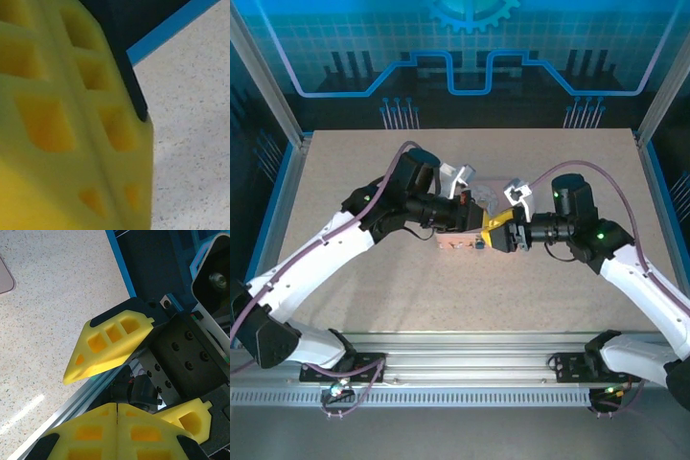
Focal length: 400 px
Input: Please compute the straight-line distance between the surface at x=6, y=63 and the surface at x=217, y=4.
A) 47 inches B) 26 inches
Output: B
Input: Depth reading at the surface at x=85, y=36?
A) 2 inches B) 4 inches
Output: B
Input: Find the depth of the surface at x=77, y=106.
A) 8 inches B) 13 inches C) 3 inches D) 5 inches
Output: C
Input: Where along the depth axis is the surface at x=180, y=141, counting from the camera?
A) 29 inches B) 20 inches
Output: B
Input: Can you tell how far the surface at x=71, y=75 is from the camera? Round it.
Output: 3 inches.
